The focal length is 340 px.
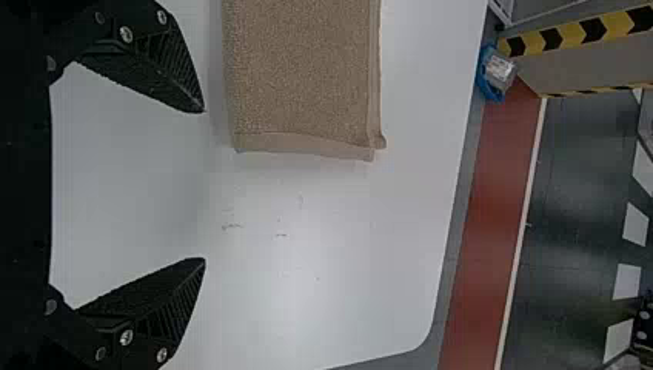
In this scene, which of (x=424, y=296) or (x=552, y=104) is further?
(x=552, y=104)

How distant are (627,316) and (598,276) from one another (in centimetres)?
237.1

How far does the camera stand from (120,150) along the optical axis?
218 mm

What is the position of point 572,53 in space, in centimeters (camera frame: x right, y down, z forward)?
(140.0, -75.9, 192.7)

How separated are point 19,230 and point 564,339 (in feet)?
15.191

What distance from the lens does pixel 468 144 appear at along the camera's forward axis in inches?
78.48

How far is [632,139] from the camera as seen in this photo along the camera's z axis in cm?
476.2

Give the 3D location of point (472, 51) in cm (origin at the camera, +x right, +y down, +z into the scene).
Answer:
(19.7, -18.5, 46.7)

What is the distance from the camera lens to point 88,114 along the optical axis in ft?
0.676

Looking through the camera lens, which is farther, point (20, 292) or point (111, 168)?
point (111, 168)

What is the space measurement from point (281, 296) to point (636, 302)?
8380mm

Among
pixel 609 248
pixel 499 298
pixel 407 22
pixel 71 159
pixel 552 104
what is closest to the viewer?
pixel 71 159

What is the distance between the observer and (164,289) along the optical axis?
0.150 m

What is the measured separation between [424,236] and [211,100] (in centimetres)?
30.9

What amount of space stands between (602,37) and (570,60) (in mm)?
269

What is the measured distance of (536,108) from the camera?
2592mm

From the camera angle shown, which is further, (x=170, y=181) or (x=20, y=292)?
(x=170, y=181)

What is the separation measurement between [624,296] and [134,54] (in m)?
7.379

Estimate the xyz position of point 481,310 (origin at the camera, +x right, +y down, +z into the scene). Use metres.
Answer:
(1.033, 0.876, 2.292)

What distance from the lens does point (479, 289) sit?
2.254 metres

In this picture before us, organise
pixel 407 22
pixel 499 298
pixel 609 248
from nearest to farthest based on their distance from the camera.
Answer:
pixel 407 22
pixel 499 298
pixel 609 248

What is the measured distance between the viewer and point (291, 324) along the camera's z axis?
0.316 metres

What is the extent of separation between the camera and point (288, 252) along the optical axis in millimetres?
307
